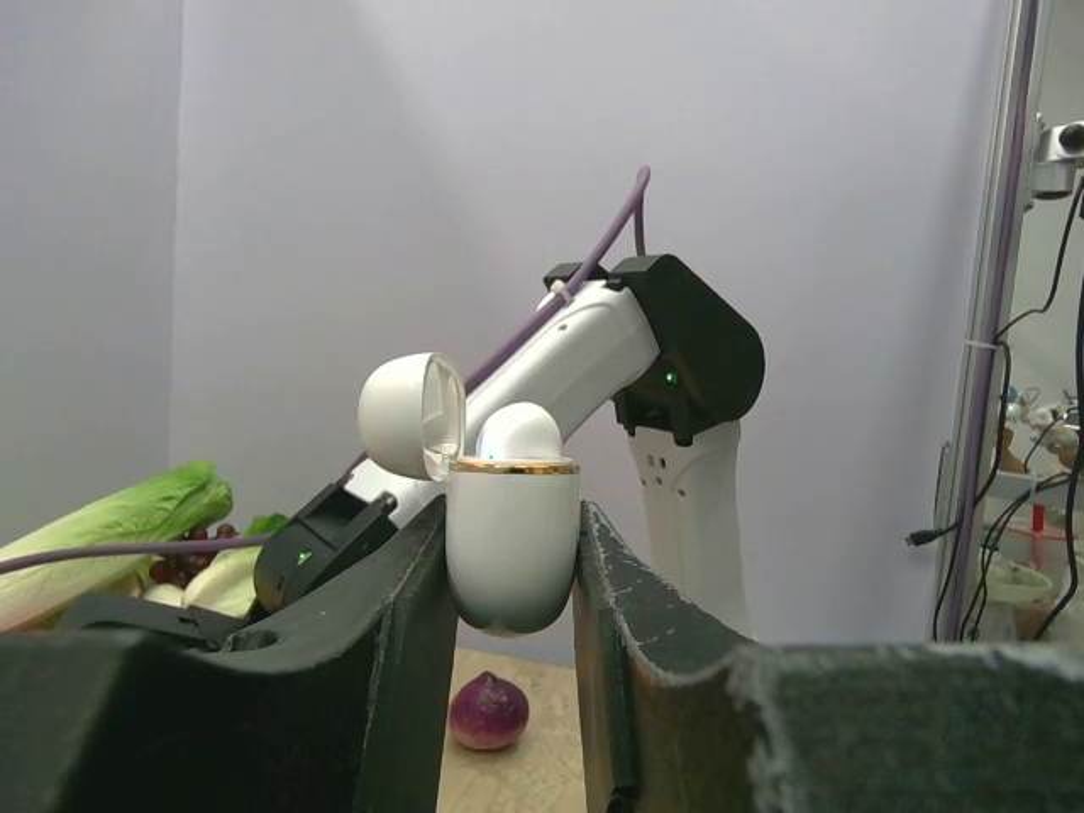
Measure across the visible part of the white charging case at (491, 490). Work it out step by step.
Physical size: about 5.2 cm
Endpoints: (415, 356), (560, 611)
Apparent size = sqrt((560 - 415)^2 + (611 - 356)^2) = 293 px
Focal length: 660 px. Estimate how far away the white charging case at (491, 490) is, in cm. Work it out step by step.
Distance = focal length * physical size / apparent size = 660 * 5.2 / 293 = 11.7 cm
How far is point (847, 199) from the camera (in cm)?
73.1
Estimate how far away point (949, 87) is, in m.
0.698
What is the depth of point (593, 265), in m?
0.400
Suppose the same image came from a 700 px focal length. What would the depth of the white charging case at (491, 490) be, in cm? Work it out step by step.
Distance = focal length * physical size / apparent size = 700 * 5.2 / 293 = 12.4 cm
